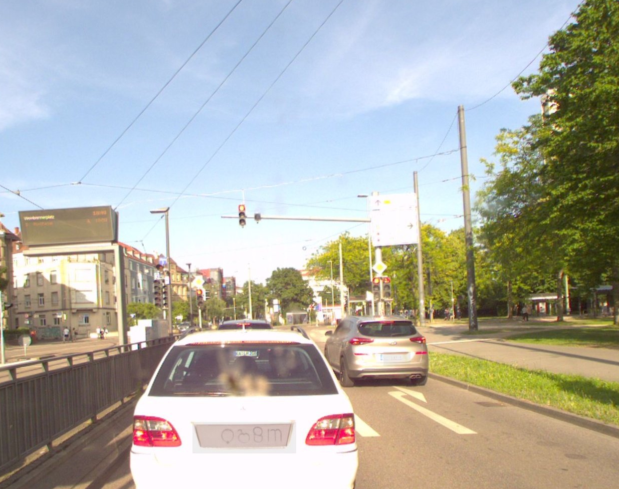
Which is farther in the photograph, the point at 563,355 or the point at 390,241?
the point at 390,241

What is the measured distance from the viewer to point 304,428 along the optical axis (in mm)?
3264

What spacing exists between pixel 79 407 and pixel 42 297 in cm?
7731

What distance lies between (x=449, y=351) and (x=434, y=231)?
35528 mm

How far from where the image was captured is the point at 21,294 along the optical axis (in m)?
73.1

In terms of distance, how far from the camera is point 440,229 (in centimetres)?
5479

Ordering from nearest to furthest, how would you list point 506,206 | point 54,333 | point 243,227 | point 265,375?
point 265,375, point 243,227, point 506,206, point 54,333

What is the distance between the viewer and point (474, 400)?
9.23m

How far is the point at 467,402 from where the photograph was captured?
909cm

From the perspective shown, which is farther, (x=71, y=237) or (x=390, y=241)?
(x=390, y=241)

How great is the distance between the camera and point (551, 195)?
16.4 meters

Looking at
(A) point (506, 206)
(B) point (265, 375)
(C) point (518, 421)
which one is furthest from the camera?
(A) point (506, 206)

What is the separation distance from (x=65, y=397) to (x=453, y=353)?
13.2 metres

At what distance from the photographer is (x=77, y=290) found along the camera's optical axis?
70.0 metres

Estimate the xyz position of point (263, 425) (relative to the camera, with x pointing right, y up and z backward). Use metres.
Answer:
(-0.35, -1.31, -3.42)

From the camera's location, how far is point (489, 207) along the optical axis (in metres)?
24.5

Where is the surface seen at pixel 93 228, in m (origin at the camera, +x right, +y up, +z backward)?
(-3.84, 0.29, -8.29)

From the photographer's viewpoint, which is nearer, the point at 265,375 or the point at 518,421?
the point at 265,375

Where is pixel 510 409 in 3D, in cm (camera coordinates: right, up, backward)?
(332, -276, -838)

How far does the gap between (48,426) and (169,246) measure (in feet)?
31.3

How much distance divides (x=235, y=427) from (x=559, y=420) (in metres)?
6.03

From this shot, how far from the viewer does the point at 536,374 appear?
35.2ft

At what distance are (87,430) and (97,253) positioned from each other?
380cm
